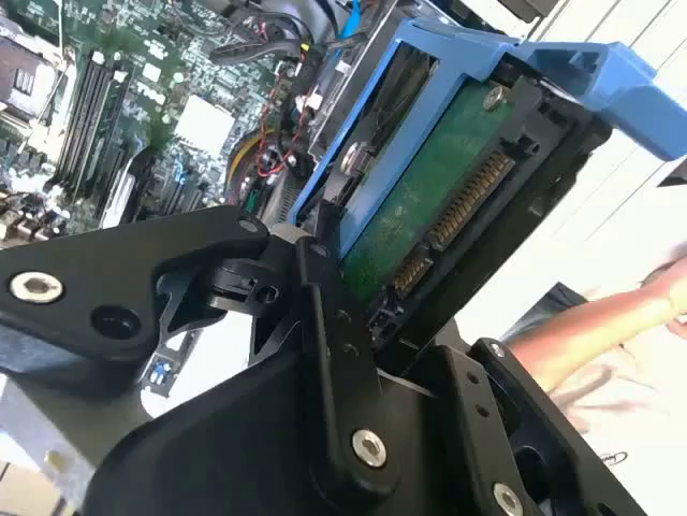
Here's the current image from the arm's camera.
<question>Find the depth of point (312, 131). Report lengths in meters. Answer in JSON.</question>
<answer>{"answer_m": 0.314}</answer>
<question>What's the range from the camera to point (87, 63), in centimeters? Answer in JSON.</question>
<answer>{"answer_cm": 37.0}</answer>
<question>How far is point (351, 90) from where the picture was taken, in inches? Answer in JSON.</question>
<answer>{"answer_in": 10.7}</answer>
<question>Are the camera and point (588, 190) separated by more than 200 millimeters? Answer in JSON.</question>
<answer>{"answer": true}</answer>
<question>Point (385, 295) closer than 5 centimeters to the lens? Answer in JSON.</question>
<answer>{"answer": false}</answer>
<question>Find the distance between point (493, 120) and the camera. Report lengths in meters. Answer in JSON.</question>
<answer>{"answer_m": 0.096}</answer>
